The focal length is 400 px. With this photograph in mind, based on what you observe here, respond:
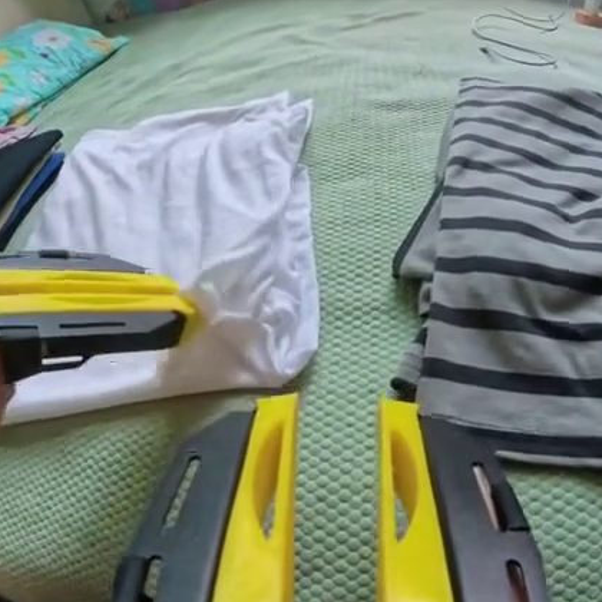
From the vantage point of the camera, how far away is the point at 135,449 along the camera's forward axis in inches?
8.59

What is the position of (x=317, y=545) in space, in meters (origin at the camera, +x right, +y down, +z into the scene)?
(0.006, 0.113, 0.164)

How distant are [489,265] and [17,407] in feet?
1.064

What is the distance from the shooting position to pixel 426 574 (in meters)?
0.057

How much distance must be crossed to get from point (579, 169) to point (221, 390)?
30.2cm

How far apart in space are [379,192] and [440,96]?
184 mm

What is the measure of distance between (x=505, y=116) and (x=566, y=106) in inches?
2.82

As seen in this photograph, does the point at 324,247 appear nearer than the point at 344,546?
No

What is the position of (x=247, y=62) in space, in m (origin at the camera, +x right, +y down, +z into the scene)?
(-0.086, -0.369, 0.578)

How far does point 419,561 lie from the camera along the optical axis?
0.059m

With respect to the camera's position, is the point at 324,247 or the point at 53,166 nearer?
the point at 324,247

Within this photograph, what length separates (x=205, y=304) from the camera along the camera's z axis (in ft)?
0.669

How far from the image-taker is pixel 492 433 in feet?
0.553

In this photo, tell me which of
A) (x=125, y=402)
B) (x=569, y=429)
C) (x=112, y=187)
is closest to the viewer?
(x=569, y=429)

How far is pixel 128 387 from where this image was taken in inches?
9.36

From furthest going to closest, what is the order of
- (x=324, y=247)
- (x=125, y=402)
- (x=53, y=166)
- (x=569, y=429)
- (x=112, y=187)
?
1. (x=53, y=166)
2. (x=112, y=187)
3. (x=324, y=247)
4. (x=125, y=402)
5. (x=569, y=429)

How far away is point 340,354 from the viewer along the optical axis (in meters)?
0.227

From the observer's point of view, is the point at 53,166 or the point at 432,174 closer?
the point at 432,174

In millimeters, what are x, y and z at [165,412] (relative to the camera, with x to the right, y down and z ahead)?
(-83, 63, 230)

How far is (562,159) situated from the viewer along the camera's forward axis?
0.888 feet

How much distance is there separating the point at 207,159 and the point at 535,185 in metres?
0.270

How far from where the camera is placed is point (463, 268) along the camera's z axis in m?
0.213

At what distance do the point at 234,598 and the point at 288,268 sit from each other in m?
0.215
